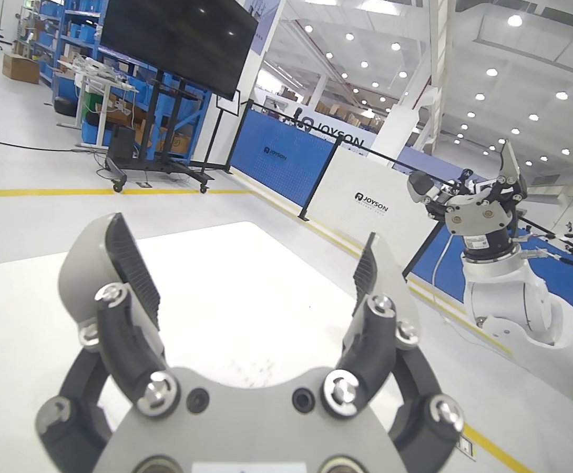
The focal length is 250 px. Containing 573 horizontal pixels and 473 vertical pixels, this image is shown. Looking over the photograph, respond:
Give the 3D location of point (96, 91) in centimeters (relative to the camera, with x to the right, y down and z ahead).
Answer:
(-206.3, -158.4, 239.1)

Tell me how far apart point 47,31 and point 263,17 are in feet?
13.545

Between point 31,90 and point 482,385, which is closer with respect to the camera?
point 482,385

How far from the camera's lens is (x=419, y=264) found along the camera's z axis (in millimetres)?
2921

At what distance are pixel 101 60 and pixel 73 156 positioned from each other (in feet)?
6.393

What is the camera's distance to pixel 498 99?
5348mm

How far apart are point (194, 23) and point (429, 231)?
2.919m

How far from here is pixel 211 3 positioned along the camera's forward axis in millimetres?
1786

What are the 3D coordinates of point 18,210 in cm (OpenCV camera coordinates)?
(-154.5, -14.4, 121.4)

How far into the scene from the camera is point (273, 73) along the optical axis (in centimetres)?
547.2

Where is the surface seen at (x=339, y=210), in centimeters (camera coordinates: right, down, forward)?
(64.5, -32.5, 317.1)

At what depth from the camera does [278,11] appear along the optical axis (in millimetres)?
2963

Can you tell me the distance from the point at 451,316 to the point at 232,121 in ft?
11.384

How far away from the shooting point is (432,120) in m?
6.052

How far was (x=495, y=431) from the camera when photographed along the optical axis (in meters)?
1.540

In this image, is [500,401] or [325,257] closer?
[500,401]

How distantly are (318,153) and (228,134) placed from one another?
4.218 feet

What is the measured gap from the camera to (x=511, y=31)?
3776mm

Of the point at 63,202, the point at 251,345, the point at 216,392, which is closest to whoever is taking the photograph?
the point at 216,392

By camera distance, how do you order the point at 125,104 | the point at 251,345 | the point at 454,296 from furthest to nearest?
the point at 454,296 > the point at 125,104 > the point at 251,345

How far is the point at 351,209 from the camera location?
3104 mm

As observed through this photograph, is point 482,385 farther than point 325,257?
No

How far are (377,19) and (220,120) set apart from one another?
3862 mm
